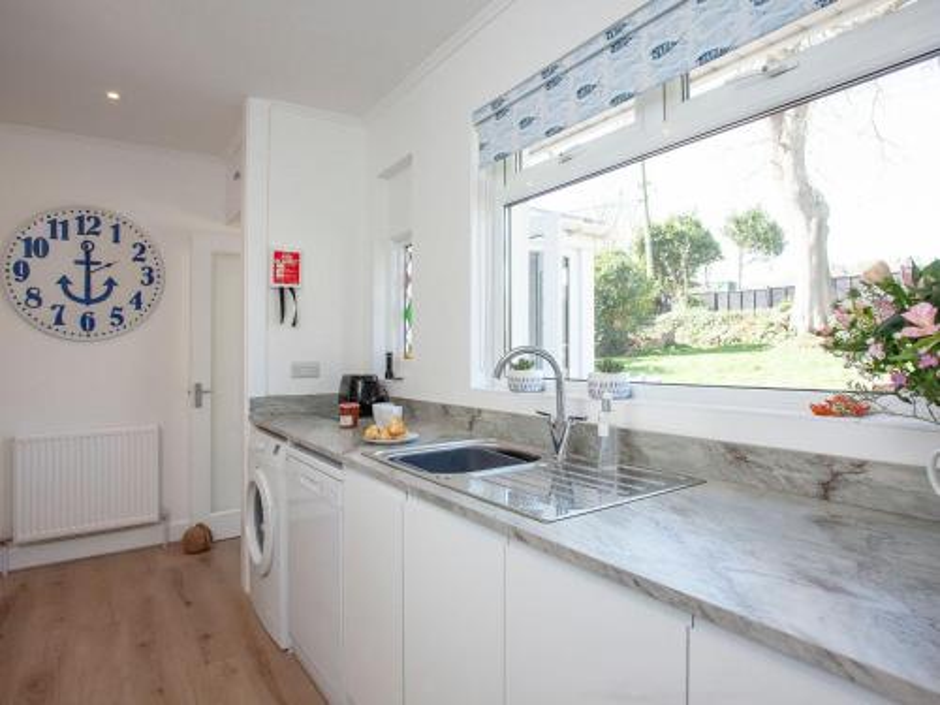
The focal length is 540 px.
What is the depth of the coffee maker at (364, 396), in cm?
280.5
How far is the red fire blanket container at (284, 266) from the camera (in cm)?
290.4
